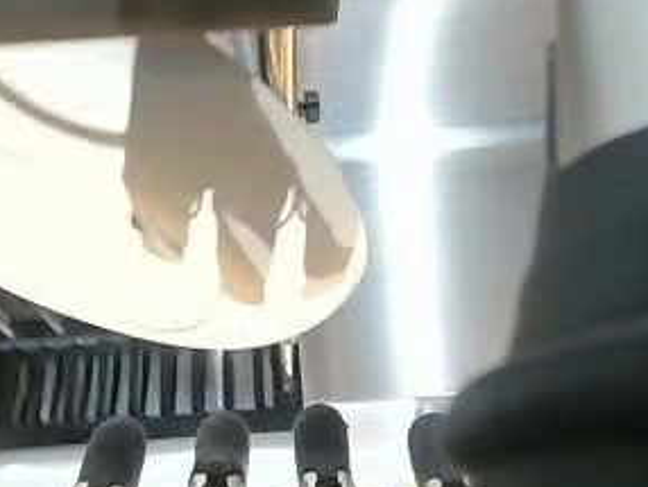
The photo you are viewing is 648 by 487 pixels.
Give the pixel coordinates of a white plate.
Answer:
(69, 189)

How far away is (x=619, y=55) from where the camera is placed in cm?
6.8

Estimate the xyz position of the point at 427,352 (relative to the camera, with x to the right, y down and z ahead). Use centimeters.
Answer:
(6.1, 6.5, 41.4)

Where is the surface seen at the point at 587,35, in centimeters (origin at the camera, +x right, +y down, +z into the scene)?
(2.6, -2.1, 7.2)

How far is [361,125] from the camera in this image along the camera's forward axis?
0.483 metres

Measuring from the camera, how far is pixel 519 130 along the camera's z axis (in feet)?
1.591

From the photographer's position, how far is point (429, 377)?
16.05 inches

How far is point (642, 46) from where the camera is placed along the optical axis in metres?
0.067

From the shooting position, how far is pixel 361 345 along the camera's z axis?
1.360 ft

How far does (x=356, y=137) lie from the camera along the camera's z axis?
0.485 meters

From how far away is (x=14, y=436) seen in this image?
394 mm
